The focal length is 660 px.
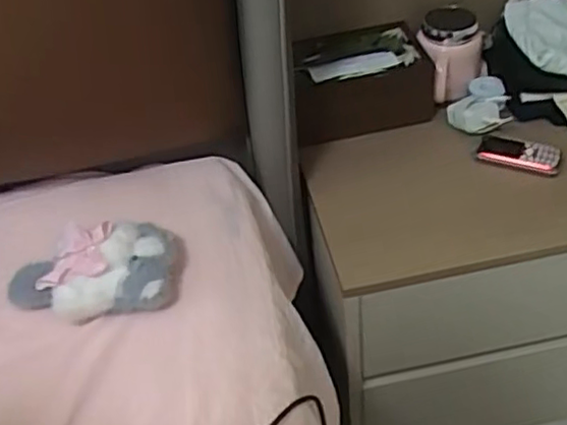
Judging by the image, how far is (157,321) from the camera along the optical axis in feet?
2.16

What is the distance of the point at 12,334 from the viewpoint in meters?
0.67

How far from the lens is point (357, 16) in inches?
44.77

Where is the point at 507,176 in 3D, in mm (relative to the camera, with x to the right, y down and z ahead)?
(289, -47, 866)

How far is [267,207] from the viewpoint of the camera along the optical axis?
0.87 meters

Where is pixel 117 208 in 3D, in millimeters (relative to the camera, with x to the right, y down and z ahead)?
(-204, -4, 800)

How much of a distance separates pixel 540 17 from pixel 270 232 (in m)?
0.49

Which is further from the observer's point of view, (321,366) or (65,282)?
(321,366)

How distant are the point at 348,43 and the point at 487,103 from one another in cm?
21.2

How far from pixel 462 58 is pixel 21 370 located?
718mm

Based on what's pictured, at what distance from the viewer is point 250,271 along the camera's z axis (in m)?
0.71

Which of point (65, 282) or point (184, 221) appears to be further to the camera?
point (184, 221)

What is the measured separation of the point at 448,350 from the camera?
89.6 centimetres

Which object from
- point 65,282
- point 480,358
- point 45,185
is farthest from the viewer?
point 480,358

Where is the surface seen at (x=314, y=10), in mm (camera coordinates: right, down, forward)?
(52, -346, 1119)

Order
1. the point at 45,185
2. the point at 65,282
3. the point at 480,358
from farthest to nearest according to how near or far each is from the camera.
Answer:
the point at 480,358 → the point at 45,185 → the point at 65,282

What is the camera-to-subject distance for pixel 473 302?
2.714ft

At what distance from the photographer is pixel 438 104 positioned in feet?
3.10

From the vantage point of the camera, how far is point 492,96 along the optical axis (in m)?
0.92

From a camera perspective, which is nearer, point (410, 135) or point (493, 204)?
point (493, 204)

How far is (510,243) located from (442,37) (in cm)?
31.9

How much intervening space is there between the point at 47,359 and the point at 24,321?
0.189 ft

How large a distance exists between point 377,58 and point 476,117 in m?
0.17
